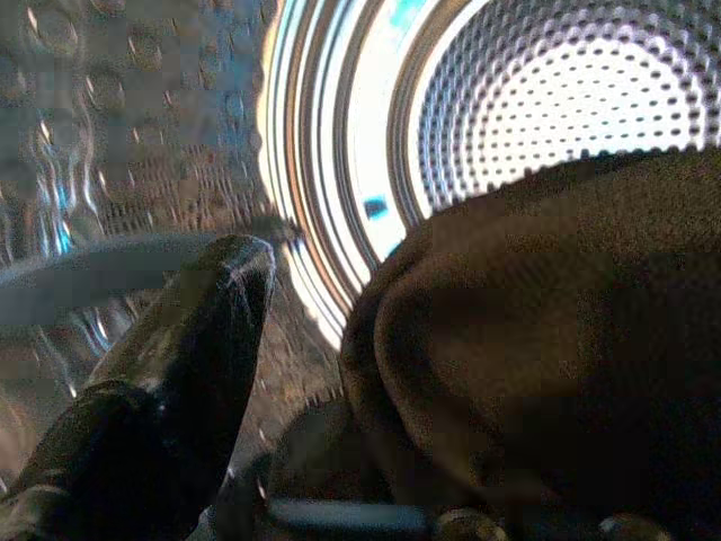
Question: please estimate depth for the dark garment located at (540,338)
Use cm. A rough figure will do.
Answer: 7

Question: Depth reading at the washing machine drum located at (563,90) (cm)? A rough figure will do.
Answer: 41

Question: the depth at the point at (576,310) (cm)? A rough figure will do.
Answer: 7

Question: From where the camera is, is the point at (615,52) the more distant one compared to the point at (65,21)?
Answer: yep

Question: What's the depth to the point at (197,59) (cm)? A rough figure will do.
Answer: 38

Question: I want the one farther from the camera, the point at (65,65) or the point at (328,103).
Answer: point at (328,103)

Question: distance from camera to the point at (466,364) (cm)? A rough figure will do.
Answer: 8

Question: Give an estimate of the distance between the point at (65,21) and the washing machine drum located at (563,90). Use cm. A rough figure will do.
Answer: 39

